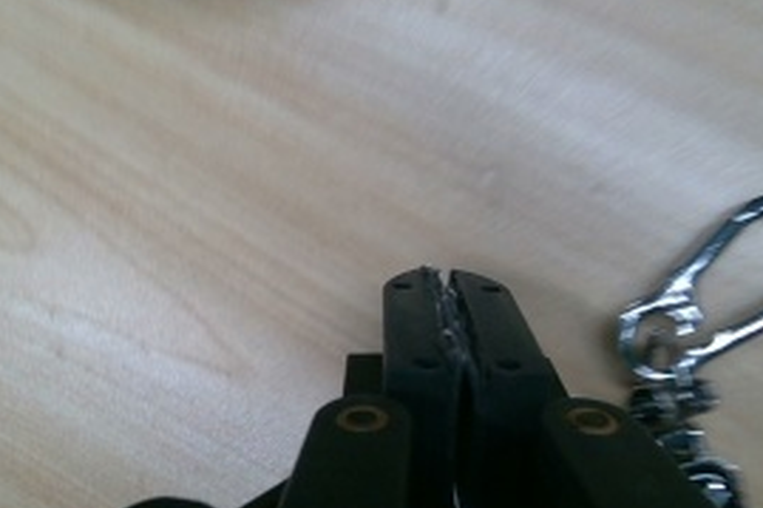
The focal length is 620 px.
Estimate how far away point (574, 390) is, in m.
0.115
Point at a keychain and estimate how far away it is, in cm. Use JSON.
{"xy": [673, 395], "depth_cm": 11.3}
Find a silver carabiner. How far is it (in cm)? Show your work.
Location: (673, 305)
Opposite edges: (704, 245), (757, 333)
Span in the image = sqrt((757 - 704)^2 + (333 - 245)^2) = 103 px
Physical span: about 1.9 cm
Depth = focal length * physical span / span in the image = 620 * 1.9 / 103 = 11.4 cm
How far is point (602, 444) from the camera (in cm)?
6.8
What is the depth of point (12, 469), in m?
0.121
